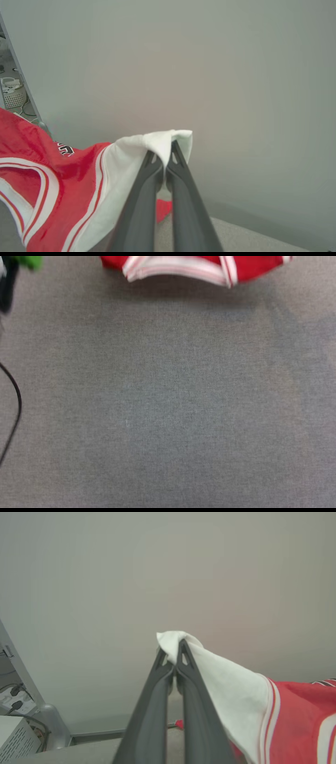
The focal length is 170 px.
Operator: Which is further into the scene, pixel <22, 44> or pixel <170, 87>?
Robot: pixel <22, 44>
Operator: Checking: how far is pixel <170, 87> from pixel <152, 113>? In inches, please.
Robot: approximately 3.5 inches
Operator: Pixel <35, 98> or pixel <320, 106>, which one's closer?
Robot: pixel <320, 106>
Operator: Which is nearest the camera out of pixel <59, 102> and pixel <71, 50>?
Robot: pixel <71, 50>
